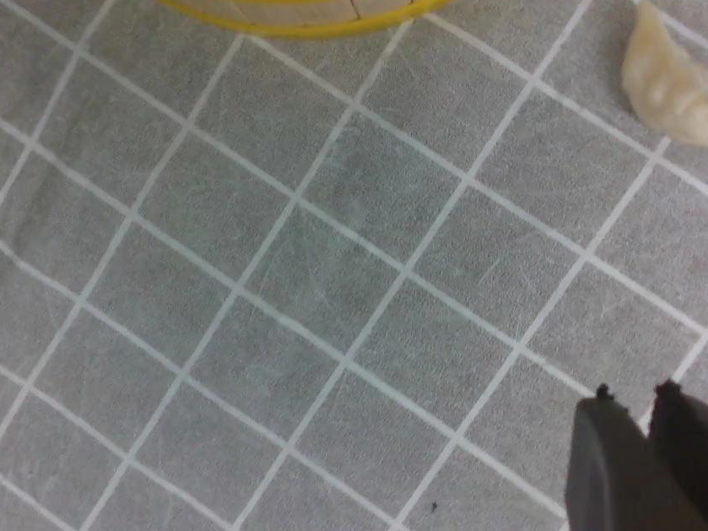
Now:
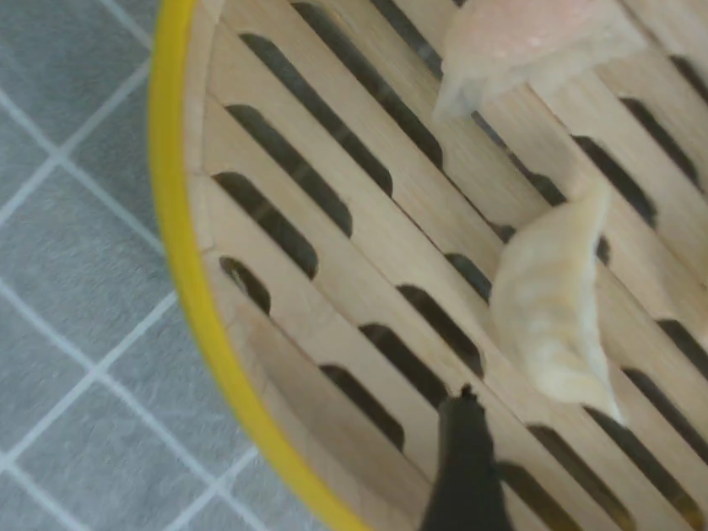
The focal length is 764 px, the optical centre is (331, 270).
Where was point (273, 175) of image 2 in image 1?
out of view
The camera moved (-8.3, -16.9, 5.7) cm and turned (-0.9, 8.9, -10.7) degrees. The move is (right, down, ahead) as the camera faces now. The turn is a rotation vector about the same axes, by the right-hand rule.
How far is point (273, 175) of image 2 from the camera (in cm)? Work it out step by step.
Same point in image 1: out of view, so can't triangulate
Depth by eye ~ 17.9 cm
